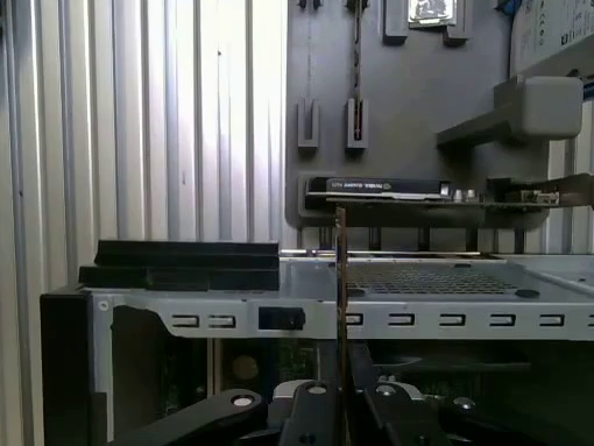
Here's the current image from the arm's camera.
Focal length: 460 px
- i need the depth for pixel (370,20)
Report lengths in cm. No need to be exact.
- Estimated at 34cm.
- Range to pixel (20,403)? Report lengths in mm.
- 364mm or so.
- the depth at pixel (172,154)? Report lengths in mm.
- 355mm, roughly.
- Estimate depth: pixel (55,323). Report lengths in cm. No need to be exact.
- I'd say 19cm.
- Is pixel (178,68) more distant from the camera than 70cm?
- no
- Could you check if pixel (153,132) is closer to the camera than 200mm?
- no
